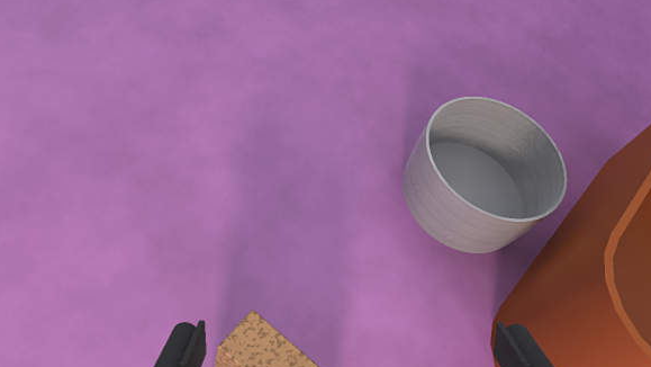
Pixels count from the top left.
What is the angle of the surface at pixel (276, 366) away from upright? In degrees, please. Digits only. 90
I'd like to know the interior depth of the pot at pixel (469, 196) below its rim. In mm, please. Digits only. 63
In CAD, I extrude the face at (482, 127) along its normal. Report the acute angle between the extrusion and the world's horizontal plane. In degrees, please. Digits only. 3
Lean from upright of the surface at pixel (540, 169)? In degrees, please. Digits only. 2
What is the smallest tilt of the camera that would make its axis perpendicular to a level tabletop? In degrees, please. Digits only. 34
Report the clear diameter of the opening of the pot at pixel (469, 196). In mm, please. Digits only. 121
